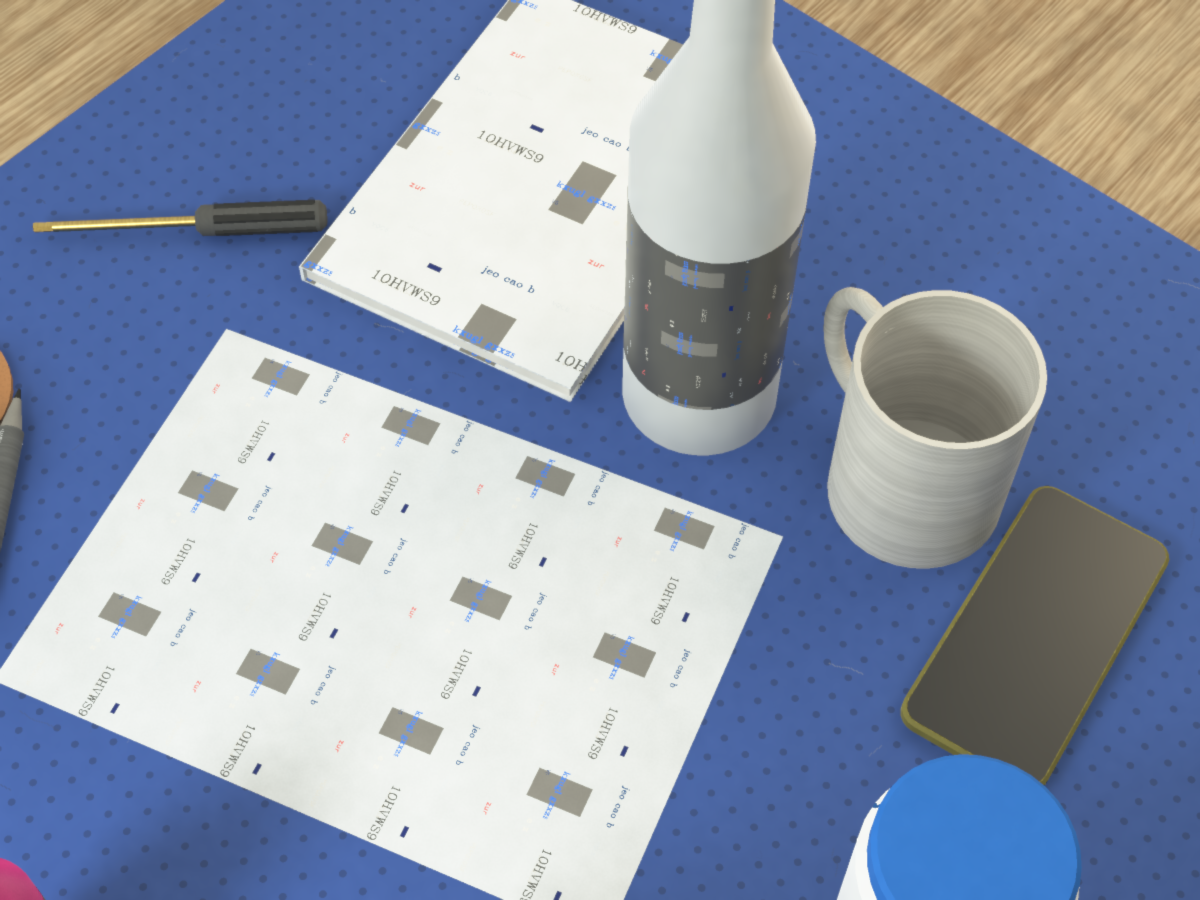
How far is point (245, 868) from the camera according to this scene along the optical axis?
2.614ft

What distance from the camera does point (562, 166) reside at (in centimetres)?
98.7

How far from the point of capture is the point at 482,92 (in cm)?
101.4

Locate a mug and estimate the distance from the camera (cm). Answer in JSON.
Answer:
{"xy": [932, 393], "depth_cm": 89.2}

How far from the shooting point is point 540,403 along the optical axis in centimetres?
92.2

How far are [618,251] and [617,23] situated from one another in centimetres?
15.9

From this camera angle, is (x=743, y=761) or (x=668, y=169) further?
(x=743, y=761)

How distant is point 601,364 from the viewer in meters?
0.94

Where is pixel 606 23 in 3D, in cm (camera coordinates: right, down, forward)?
(0.4, -23.5, 104.1)

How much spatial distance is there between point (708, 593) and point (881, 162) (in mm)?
277

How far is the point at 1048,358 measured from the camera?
93.8 cm

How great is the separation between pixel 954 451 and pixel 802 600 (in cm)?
11.7

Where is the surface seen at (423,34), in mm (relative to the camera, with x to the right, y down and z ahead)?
(-98, -232, 1052)

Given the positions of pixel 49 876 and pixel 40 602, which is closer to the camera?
pixel 49 876

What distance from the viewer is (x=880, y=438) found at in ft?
2.64

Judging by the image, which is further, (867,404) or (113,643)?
(113,643)

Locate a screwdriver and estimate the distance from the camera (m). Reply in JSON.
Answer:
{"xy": [219, 219], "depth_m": 0.962}

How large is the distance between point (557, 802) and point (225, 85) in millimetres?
453

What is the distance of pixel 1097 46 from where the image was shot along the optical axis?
2.09 m
